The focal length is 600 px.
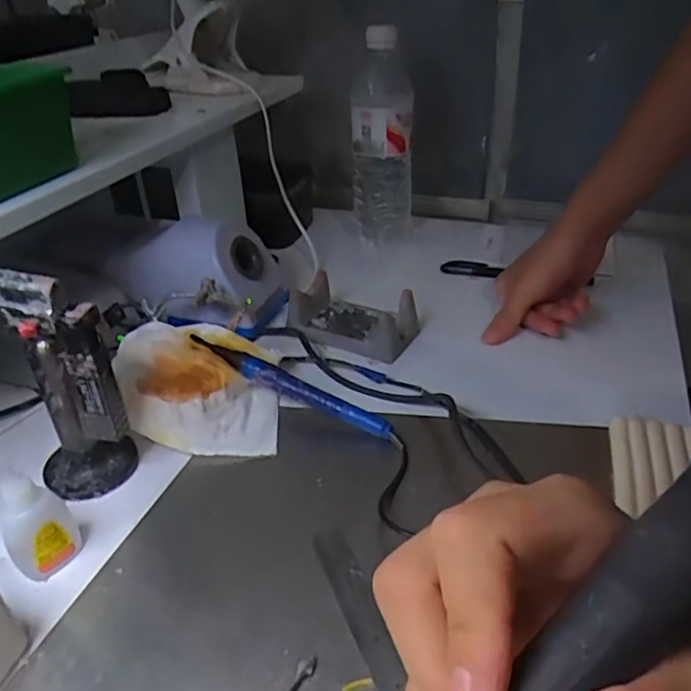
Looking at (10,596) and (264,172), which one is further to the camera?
(264,172)

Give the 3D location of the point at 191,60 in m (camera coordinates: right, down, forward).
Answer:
(-0.177, -0.328, 0.690)

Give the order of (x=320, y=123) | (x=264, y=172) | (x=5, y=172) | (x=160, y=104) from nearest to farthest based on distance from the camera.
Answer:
(x=5, y=172) < (x=160, y=104) < (x=264, y=172) < (x=320, y=123)

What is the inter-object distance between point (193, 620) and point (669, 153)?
47.2cm

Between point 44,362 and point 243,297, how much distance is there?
212 millimetres

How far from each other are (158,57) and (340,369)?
48.2 cm

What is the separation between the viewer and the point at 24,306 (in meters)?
0.340

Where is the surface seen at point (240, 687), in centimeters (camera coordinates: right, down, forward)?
(-5.0, 16.3, 28.5)

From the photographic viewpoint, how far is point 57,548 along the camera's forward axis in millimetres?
342

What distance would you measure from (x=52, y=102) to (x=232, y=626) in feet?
1.153

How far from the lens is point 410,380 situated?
478mm

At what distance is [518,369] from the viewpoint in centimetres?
50.6

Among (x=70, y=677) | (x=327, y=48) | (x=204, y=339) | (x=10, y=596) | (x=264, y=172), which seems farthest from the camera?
(x=327, y=48)

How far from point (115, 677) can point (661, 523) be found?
10.47 inches

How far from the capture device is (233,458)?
41.9cm

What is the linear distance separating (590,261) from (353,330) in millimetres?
222

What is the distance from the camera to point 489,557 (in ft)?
0.464

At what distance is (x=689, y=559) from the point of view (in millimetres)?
145

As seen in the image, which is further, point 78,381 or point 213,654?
point 78,381

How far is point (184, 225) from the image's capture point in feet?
1.957

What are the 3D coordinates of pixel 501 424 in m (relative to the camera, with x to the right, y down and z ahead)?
(0.115, 0.058, 0.442)

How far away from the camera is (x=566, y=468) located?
1.481 feet

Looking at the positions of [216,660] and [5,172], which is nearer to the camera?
[216,660]
